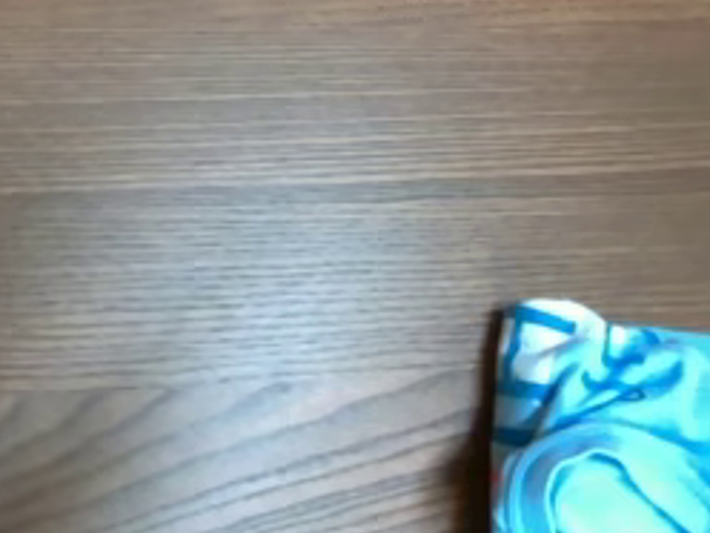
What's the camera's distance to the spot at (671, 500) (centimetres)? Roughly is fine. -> 41cm
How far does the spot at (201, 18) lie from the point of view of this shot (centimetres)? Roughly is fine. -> 44cm
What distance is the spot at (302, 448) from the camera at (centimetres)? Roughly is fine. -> 43cm
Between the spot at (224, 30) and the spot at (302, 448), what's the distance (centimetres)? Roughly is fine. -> 20cm
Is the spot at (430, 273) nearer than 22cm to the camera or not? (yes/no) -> no
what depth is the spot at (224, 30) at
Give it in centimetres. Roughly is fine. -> 44cm
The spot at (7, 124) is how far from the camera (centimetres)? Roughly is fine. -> 41cm
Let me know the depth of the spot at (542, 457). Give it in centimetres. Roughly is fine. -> 40cm
